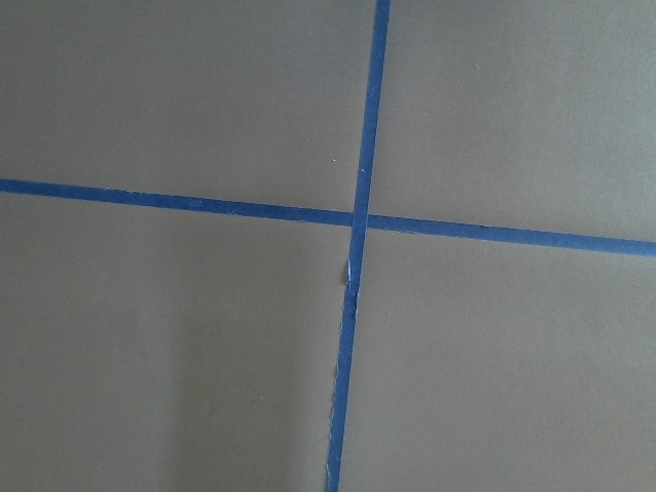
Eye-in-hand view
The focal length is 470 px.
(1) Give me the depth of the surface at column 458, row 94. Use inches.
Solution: I'd say 13.4 inches.
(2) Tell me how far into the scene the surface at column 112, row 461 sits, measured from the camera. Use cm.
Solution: Looks like 35.2 centimeters.
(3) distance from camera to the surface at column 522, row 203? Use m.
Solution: Maybe 0.338 meters.
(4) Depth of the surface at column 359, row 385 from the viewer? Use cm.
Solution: It's about 34.3 centimeters away.
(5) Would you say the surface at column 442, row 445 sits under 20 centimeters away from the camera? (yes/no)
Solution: No
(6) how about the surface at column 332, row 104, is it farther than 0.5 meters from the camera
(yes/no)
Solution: No
